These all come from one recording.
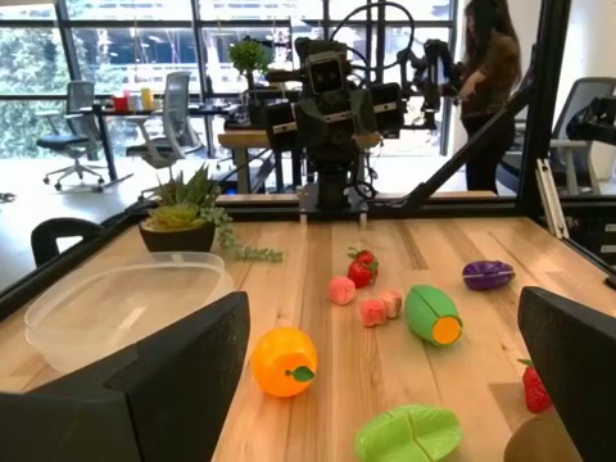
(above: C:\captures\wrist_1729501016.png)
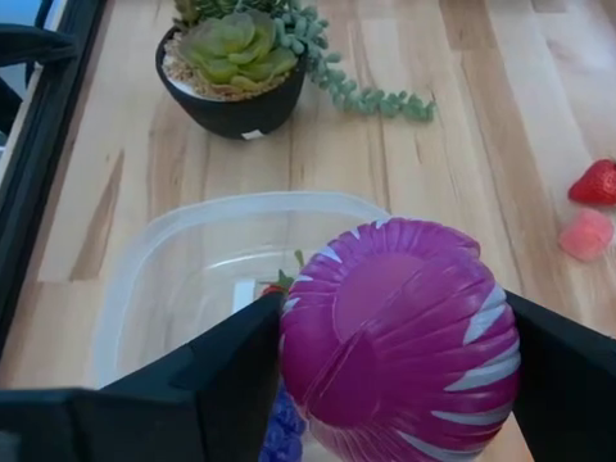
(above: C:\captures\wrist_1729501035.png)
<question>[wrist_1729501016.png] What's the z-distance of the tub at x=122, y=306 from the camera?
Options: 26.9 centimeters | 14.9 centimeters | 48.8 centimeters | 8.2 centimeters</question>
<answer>48.8 centimeters</answer>
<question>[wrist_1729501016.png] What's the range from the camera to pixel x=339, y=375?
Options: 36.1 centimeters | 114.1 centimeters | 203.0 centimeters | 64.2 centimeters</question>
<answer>36.1 centimeters</answer>
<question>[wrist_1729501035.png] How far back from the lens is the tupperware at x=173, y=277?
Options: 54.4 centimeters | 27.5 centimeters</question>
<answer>27.5 centimeters</answer>
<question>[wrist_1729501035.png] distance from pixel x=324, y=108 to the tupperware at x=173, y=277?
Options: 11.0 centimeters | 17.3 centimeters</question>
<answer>17.3 centimeters</answer>
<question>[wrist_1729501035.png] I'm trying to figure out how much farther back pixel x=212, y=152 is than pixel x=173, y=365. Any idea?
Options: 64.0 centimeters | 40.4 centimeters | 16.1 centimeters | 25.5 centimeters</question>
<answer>25.5 centimeters</answer>
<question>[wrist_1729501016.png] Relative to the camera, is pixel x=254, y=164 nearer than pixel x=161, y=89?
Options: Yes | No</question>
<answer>Yes</answer>
